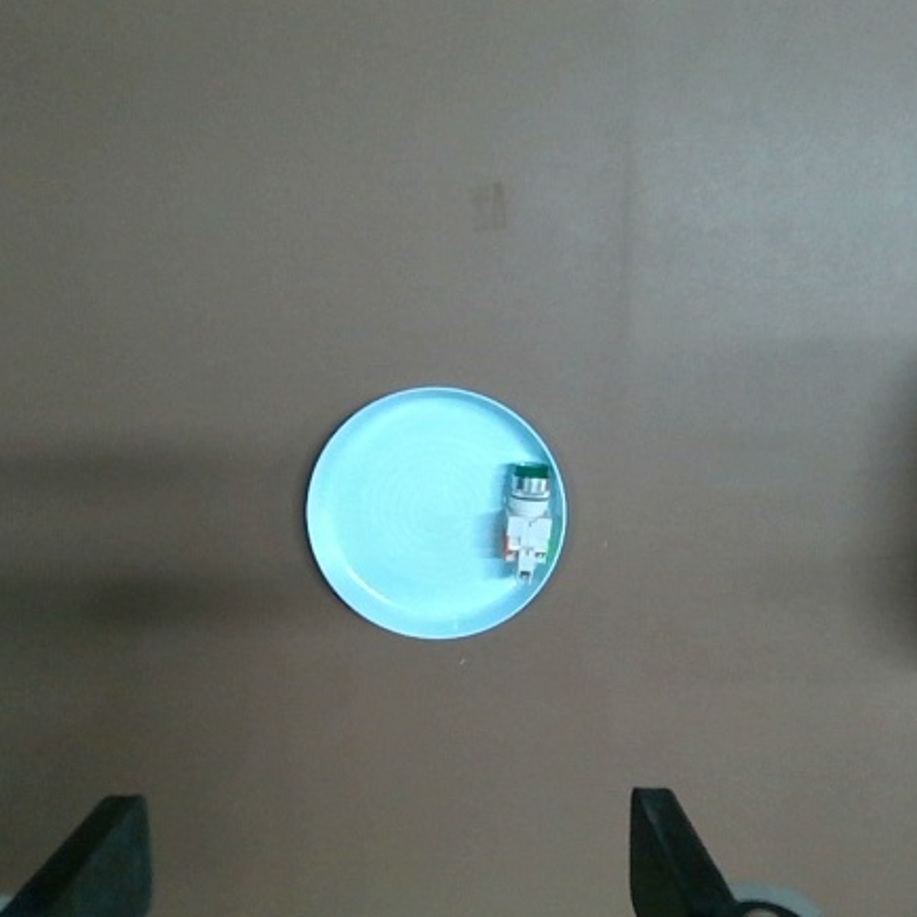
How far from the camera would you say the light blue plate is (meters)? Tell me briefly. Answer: Close to 0.592 meters.
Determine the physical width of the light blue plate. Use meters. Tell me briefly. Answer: Somewhere near 0.186 meters.
